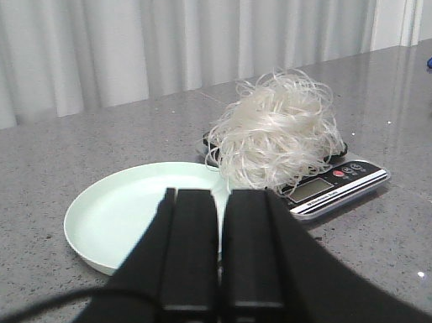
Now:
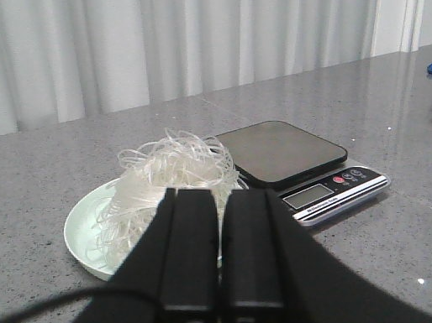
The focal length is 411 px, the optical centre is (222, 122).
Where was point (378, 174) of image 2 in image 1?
[378, 168]
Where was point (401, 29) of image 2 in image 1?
[401, 23]
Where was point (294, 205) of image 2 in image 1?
[294, 199]
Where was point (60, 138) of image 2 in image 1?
[60, 133]
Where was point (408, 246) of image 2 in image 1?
[407, 239]
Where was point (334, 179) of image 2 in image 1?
[334, 173]
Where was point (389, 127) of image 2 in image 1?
[389, 122]
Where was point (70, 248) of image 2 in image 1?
[70, 242]
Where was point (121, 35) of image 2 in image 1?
[120, 29]
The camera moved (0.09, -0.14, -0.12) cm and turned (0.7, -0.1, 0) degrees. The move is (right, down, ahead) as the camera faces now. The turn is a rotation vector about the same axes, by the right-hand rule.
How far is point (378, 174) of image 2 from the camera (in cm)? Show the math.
In image 1: (378, 168)
Lens distortion: small
Without the rotation = (378, 168) rotated by (-0.7, 0.1, 0) degrees = (379, 173)
Disparity in x = 379 − 378 = 1 px, too small to triangulate
Estimated depth ≈ 46.8 cm
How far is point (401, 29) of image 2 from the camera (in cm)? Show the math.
In image 1: (401, 23)
Lens distortion: small
Without the rotation = (401, 23) rotated by (-0.7, 0.1, 0) degrees = (401, 28)
Disparity in y = 28 − 29 = -1 px, too small to triangulate
Estimated depth ≈ 118.2 cm
